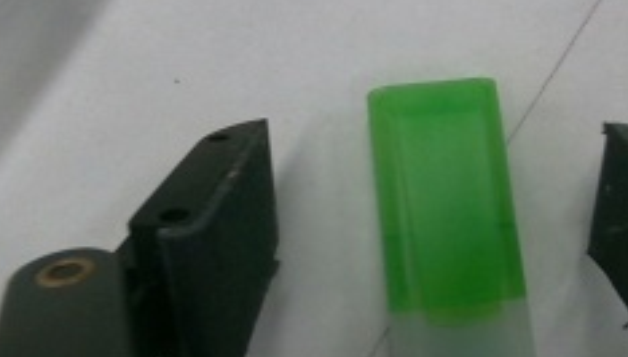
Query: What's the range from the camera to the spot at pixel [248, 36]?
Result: 12.2 centimeters
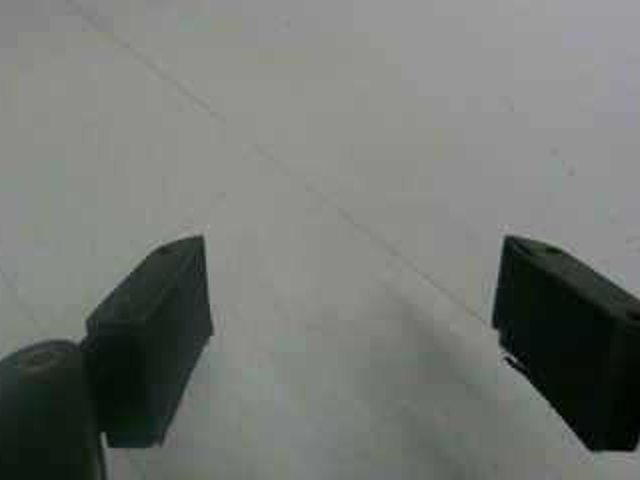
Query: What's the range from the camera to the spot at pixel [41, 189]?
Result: 15.6 centimeters
